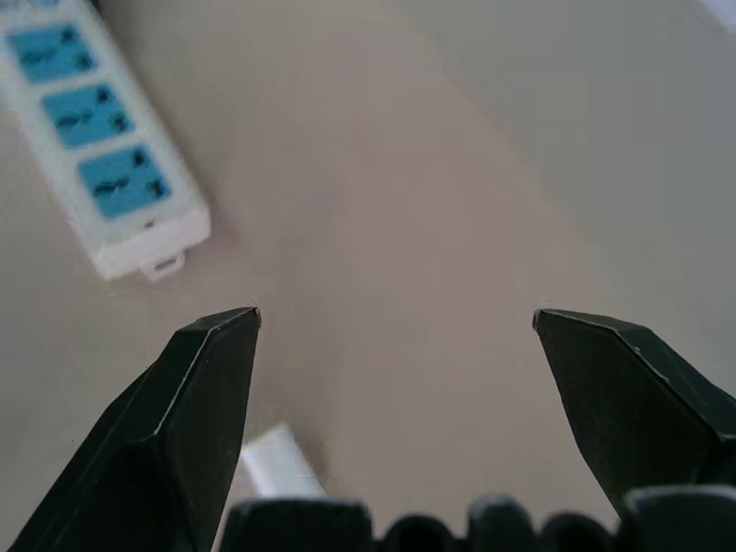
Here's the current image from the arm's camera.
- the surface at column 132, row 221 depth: 0.202 m
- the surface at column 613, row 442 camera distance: 0.075 m
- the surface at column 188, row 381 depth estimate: 0.066 m
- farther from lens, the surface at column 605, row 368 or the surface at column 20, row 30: The surface at column 20, row 30
